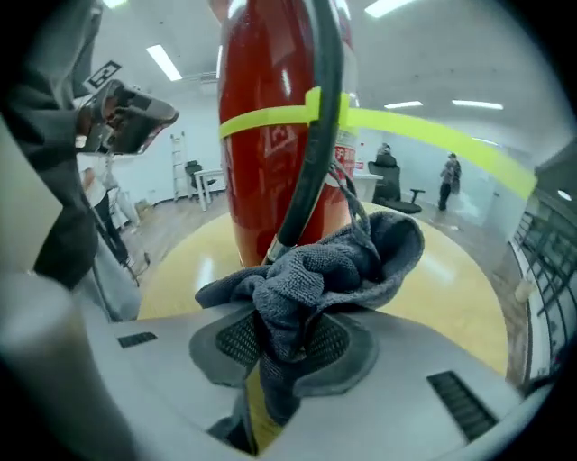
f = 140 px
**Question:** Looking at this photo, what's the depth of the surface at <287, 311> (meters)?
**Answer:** Somewhere near 0.07m.

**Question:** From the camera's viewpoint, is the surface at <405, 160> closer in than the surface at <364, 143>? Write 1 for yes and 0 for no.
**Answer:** 1

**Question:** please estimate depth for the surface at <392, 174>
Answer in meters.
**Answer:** Somewhere near 1.56m.

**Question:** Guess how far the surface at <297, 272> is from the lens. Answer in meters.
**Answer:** Roughly 0.07m from the viewpoint.

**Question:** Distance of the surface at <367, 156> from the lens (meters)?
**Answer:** Estimated at 4.69m.

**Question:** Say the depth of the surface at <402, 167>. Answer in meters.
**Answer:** 3.79m.

